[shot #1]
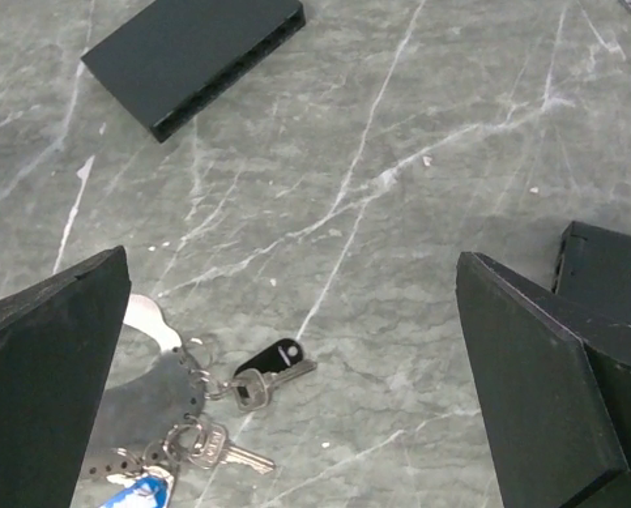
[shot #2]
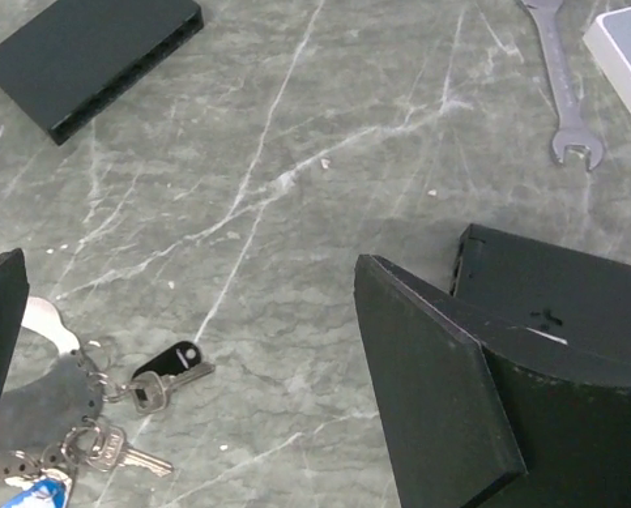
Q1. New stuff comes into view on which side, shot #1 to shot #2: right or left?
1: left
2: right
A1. 2

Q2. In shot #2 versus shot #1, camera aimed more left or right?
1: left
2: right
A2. 2

